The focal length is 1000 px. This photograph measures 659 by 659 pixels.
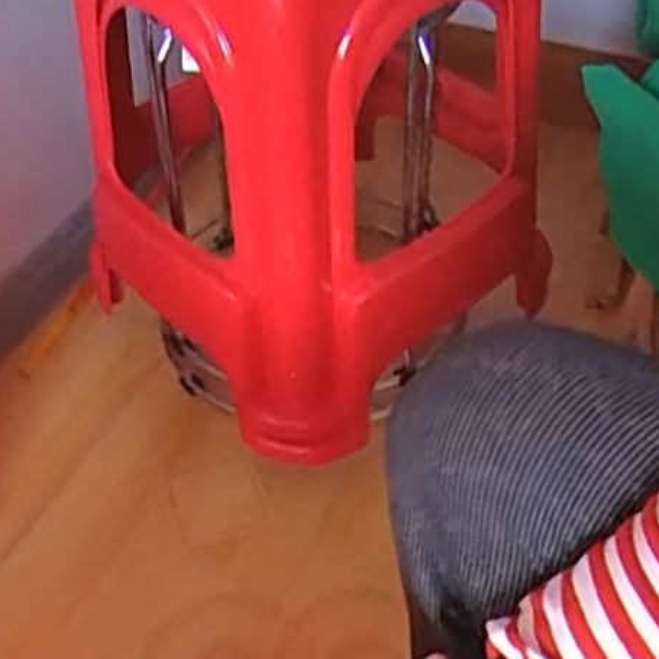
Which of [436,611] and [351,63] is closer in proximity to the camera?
[436,611]

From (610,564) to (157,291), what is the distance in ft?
2.024

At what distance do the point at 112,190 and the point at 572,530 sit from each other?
0.631 meters

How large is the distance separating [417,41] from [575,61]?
62.9 centimetres

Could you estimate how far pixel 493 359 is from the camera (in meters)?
0.467

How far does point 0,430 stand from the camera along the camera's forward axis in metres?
1.066

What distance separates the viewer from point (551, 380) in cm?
45.5

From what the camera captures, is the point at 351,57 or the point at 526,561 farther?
the point at 351,57

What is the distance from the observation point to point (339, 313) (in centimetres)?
87.2

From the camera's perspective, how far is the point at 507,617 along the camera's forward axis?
455 mm

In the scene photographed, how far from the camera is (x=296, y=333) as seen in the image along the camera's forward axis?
0.887 metres

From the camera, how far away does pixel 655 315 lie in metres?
0.903

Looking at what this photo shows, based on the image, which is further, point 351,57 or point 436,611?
point 351,57

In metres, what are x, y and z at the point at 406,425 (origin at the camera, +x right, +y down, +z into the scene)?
(0.036, 0.045, 0.482)

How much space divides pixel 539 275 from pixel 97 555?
1.774ft

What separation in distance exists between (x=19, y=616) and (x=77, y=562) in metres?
0.071

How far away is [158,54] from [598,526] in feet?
1.948

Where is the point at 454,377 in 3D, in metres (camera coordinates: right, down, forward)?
(0.057, 0.022, 0.471)

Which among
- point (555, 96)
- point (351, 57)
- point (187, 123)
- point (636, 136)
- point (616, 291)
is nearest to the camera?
point (351, 57)

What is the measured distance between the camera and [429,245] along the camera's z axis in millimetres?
883

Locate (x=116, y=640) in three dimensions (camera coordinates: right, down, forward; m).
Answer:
(-0.186, 0.271, 0.890)

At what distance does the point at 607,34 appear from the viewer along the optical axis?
1375mm

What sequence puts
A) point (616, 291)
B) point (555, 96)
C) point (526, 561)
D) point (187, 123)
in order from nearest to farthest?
1. point (526, 561)
2. point (187, 123)
3. point (616, 291)
4. point (555, 96)
